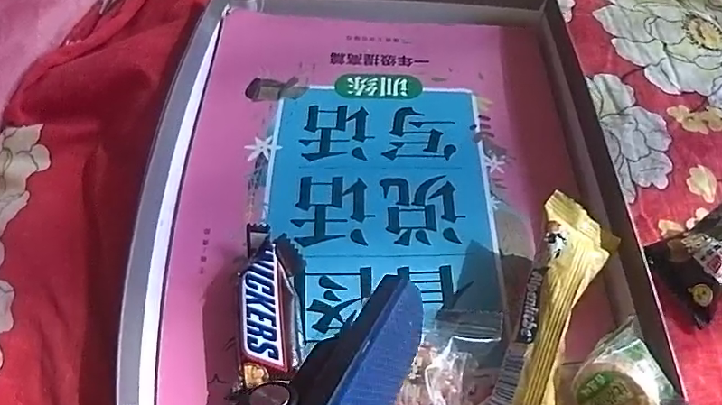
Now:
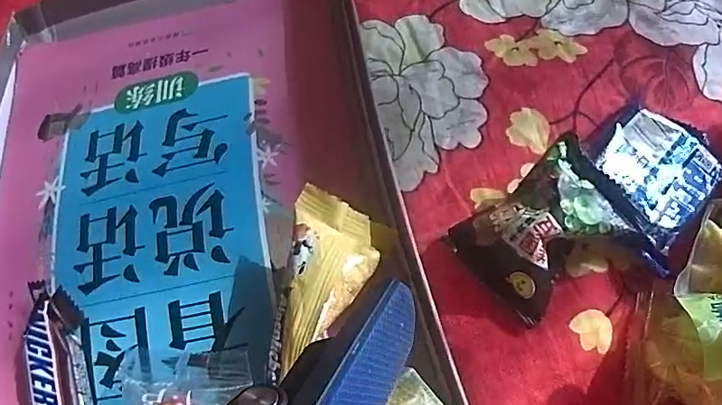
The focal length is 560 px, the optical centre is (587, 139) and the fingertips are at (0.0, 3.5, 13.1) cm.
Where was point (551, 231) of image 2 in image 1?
out of view
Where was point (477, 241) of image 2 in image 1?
[671, 258]
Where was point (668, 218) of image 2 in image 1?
out of view
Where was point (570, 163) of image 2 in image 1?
out of view
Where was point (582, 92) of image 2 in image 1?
out of view
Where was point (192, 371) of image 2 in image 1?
[442, 325]
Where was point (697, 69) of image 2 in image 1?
out of view
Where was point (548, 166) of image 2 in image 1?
out of view
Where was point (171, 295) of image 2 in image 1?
[400, 261]
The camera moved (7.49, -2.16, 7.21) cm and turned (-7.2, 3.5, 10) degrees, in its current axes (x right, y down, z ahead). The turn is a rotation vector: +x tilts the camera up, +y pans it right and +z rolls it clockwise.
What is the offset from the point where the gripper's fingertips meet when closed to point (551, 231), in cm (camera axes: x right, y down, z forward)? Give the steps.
Same point in image 1: out of view, so can't triangulate
Depth: about 20.4 cm
Right of the camera = (x - centre x) * depth / focal length = (551 - 587) * 20.4 / 560 = -1.3 cm
Down from the camera = (y - centre y) * depth / focal length = (231 - 139) * 20.4 / 560 = 3.4 cm
Offset = (right, down, depth) - fingertips = (-1.3, 3.4, 20.4) - (0.0, 3.5, 13.1) = (-1.3, -0.1, 7.3) cm
Between the fingers? no
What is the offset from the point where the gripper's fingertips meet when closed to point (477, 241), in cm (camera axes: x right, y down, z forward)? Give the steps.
Same point in image 1: (671, 258)
Lens distortion: small
Without the rotation = (671, 258) rotated by (7.2, -3.5, -10) degrees = (648, 173)
Disparity in x = 648 - 477 = 171 px
Pixels from centre = 648 - 587 = 61 px
Depth = (focal length * move right - pixels from centre * move ahead) / disparity = (560 * 7.49 - 61 * 7.21) / 171 = (4194.4 - 439.81) / 171 = 3754.59 / 171 = 22.0 cm
Right of the camera = (x - centre x) * depth / focal length = (477 - 587) * 22.0 / 560 = -4.3 cm
Down from the camera = (y - centre y) * depth / focal length = (241 - 139) * 22.0 / 560 = 4.0 cm
Offset = (right, down, depth) - fingertips = (-4.3, 4.0, 22.0) - (0.0, 3.5, 13.1) = (-4.3, 0.5, 8.9) cm
Between the fingers? no
